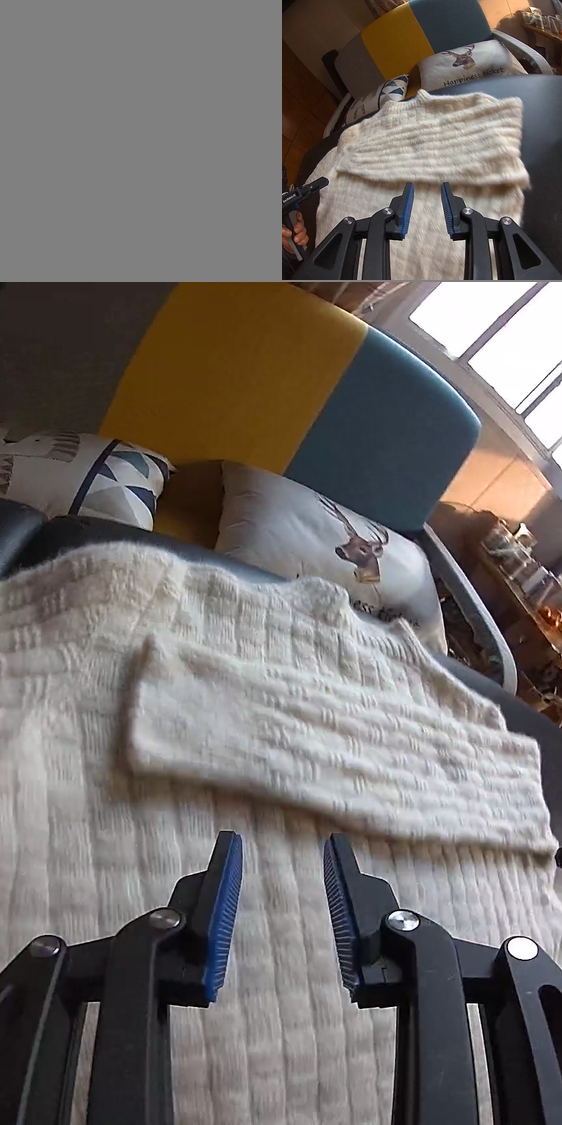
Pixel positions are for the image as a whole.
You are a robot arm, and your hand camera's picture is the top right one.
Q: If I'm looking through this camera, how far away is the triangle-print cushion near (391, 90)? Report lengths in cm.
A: 67.9 centimeters.
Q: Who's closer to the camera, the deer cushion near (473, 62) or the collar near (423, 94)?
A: The collar.
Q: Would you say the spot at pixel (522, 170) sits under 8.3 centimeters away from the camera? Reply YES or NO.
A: NO.
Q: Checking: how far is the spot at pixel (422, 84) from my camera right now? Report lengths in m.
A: 0.610 meters.
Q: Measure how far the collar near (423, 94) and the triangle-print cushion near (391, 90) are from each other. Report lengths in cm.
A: 46.3 centimeters.
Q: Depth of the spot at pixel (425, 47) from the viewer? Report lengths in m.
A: 0.640 meters.
